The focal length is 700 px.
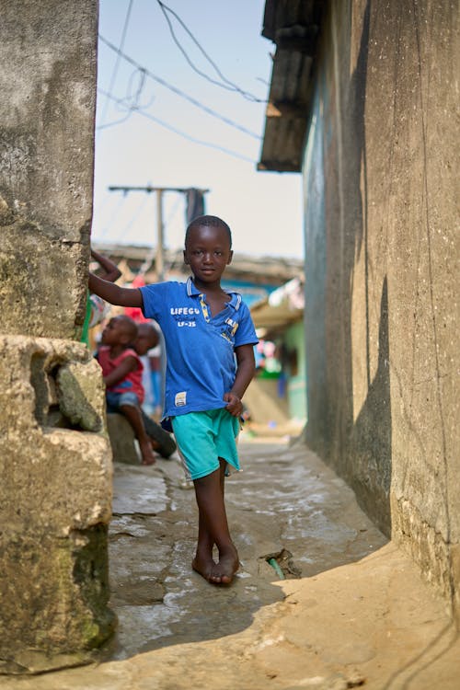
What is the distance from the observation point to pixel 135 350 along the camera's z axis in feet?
18.9

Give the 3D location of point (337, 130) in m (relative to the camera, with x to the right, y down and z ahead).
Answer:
(0.73, -1.46, 4.73)

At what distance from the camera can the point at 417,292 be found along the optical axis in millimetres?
2592

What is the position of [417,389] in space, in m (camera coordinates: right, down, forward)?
(0.70, 0.17, 2.59)

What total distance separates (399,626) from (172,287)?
61.7 inches

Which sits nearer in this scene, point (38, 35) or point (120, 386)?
point (38, 35)

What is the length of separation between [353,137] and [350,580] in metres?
2.51

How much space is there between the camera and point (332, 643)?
2156 millimetres

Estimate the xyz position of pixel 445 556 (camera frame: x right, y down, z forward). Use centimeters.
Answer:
(69, 68, 223)

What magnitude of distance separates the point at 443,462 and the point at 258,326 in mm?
15395

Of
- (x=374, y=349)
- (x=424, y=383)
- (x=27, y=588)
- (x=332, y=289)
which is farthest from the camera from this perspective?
(x=332, y=289)

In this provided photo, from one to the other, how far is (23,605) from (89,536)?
26cm

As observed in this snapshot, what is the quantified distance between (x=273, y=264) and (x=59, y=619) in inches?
585

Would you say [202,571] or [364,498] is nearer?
[202,571]

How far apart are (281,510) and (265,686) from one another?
72.2 inches

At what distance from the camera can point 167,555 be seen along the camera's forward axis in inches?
116

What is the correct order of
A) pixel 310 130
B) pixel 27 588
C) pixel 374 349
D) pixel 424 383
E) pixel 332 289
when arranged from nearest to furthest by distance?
pixel 27 588, pixel 424 383, pixel 374 349, pixel 332 289, pixel 310 130

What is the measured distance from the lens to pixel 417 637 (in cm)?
209

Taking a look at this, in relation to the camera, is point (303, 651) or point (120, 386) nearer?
point (303, 651)

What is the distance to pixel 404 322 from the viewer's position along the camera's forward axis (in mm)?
2781

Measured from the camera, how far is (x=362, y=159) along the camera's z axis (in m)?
3.68

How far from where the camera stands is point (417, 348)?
8.49 ft

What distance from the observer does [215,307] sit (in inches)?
117
